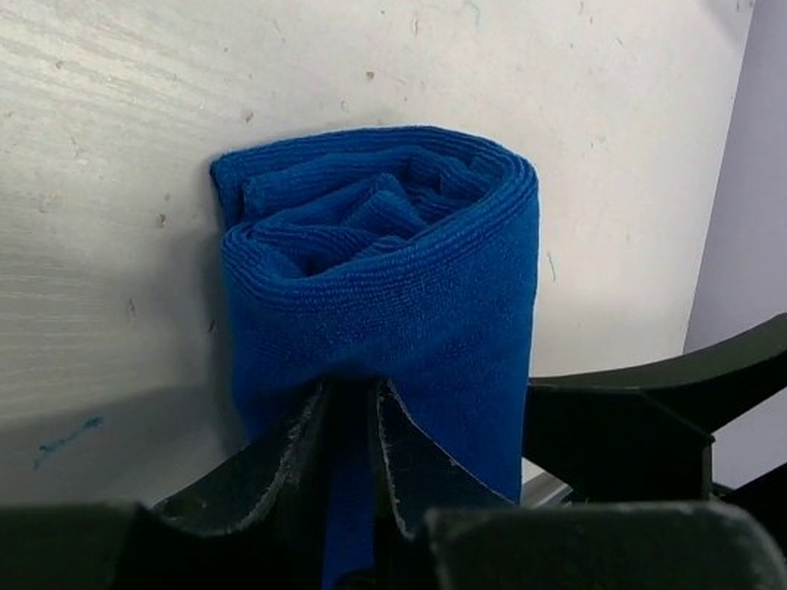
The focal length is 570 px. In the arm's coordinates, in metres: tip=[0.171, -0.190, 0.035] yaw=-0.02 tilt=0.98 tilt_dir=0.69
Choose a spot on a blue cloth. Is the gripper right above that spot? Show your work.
Blue cloth: at (381, 247)
Where the gripper would land: (350, 383)
Offset right in the image ≈ 0.003 m
Offset up in the image ≈ 0.036 m
Image right, in the arm's axes = (cos(yaw), sin(yaw)) = (cos(-0.02), sin(-0.02)) = (1.000, -0.020)
Image up, in the arm's axes = (-sin(yaw), cos(yaw)) = (0.020, 1.000)
Move = offset right × image right + offset up × image up = 0.003 × (1.000, -0.020) + 0.036 × (0.020, 1.000) = (0.004, 0.036) m
New position = tip + move = (0.171, -0.190) + (0.004, 0.036) = (0.175, -0.154) m
Length of the move = √(0.004² + 0.036²) = 0.036 m
Lined up (within 0.02 m)? 0.036 ≥ 0.02, so no
